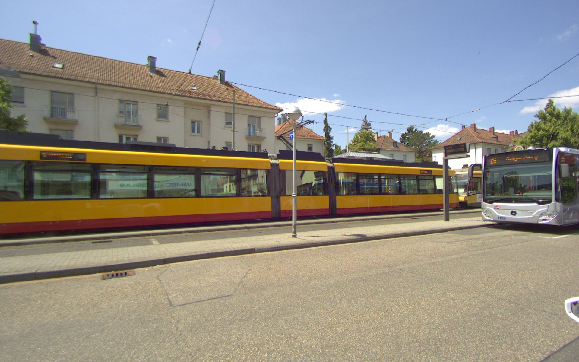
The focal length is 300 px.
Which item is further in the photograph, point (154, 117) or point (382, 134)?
point (382, 134)

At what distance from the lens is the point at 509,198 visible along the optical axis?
36.2 feet

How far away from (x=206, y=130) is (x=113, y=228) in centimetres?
1967

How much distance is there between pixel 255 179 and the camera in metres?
14.0

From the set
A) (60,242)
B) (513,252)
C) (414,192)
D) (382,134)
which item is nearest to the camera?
(513,252)

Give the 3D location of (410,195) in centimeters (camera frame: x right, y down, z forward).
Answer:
(776, 74, 1933)

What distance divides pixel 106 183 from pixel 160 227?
2484 millimetres

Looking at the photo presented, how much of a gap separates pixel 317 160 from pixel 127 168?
8796 millimetres

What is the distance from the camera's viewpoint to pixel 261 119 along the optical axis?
107 ft

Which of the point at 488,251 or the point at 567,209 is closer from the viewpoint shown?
the point at 488,251

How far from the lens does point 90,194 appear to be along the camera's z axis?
10.5 metres

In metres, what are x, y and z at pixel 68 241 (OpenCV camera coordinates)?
(-6.41, 1.61, 8.55)

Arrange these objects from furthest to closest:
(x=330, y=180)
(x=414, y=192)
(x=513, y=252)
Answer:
1. (x=414, y=192)
2. (x=330, y=180)
3. (x=513, y=252)

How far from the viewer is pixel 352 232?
8868mm

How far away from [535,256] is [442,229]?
440cm

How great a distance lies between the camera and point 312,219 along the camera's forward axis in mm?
13596

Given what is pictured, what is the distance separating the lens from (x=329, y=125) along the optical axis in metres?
50.7

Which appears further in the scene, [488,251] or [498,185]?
[498,185]

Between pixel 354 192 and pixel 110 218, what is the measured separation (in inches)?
465

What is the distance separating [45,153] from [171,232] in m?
4.83

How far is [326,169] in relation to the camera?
16.0 meters

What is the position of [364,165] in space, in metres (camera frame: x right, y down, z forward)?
(4.28, -0.97, 17.41)

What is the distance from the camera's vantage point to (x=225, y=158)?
42.8 feet
